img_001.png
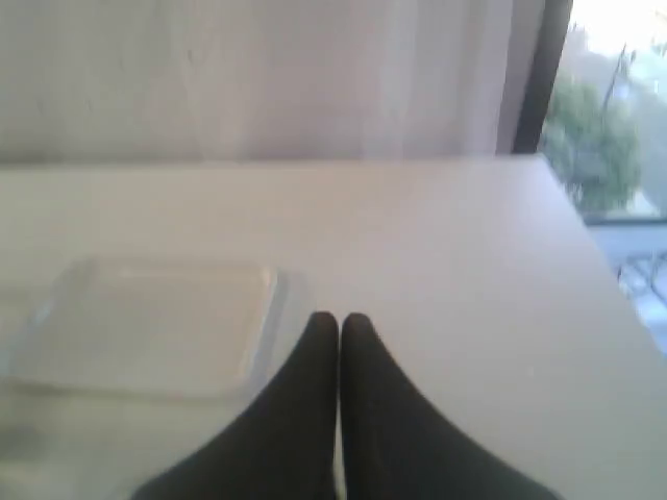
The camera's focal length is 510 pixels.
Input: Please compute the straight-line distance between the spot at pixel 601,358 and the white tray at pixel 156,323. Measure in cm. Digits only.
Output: 42.2
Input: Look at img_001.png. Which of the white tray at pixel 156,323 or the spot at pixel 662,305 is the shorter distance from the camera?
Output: white tray at pixel 156,323
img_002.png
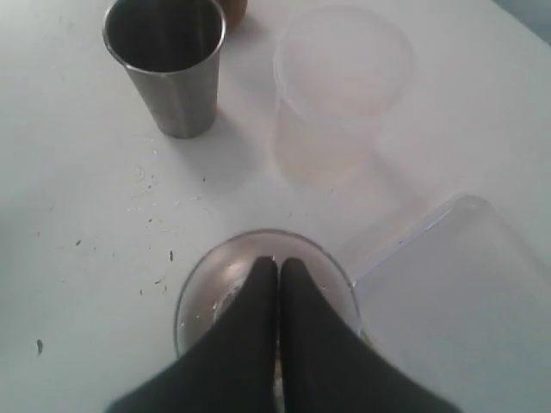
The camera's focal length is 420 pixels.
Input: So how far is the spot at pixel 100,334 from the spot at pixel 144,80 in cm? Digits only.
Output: 20.0
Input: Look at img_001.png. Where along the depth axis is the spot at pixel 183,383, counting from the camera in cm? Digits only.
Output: 46.0
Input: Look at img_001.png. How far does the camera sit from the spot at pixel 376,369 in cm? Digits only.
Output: 9.0
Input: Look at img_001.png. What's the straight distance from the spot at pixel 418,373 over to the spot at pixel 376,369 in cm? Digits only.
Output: 39.0
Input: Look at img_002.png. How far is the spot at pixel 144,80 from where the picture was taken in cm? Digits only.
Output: 30.2
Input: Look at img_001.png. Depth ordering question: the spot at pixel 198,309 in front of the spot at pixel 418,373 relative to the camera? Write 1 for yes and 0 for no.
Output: 0
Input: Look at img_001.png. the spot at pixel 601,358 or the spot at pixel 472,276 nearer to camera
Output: spot at pixel 601,358
